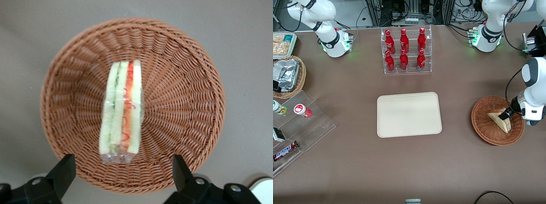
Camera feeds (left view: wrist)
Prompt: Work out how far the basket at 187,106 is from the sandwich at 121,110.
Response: Approximately 142 millimetres.

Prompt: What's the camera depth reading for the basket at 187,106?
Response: Close to 302 millimetres.

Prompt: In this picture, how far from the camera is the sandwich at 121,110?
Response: That's 215 millimetres.

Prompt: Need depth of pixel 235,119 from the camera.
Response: Roughly 328 millimetres from the viewpoint.

